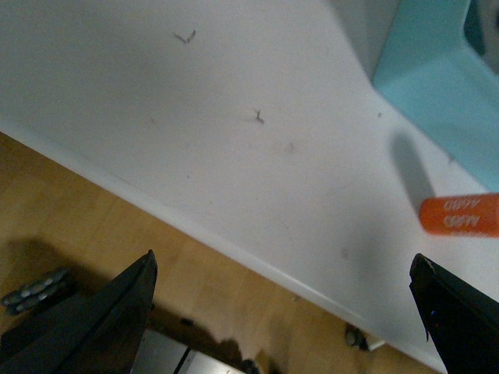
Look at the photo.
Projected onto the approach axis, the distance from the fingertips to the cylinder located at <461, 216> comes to 7.2 in.
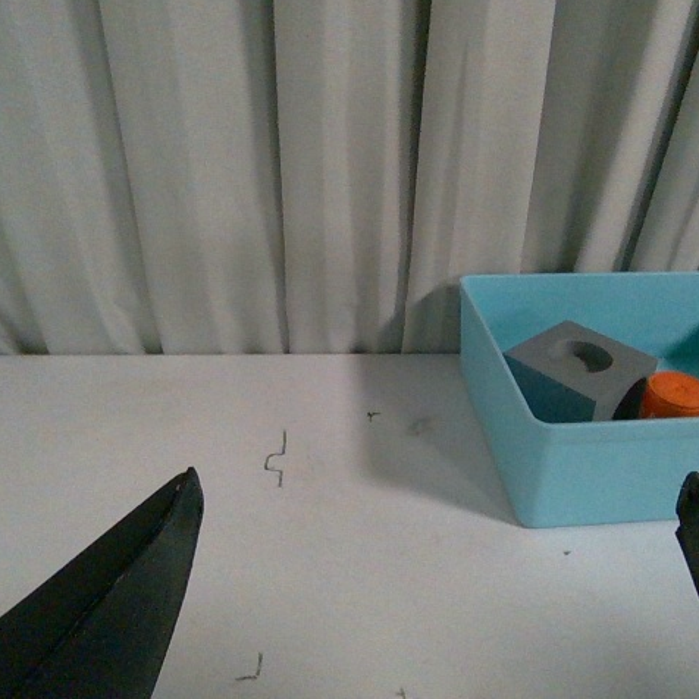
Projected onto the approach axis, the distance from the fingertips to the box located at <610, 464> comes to 8.8 in.
